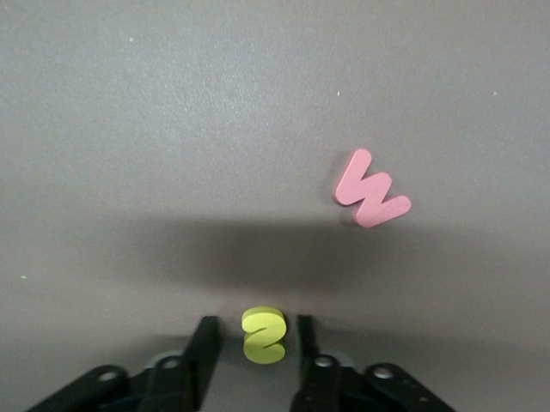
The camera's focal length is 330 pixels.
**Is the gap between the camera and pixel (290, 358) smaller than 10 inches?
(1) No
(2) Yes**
(2) Yes

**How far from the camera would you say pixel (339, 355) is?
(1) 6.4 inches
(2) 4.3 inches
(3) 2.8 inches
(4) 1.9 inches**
(1) 6.4 inches

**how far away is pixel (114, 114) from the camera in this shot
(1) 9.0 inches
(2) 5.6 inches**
(2) 5.6 inches

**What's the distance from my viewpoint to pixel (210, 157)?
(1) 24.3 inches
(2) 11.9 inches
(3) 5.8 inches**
(3) 5.8 inches

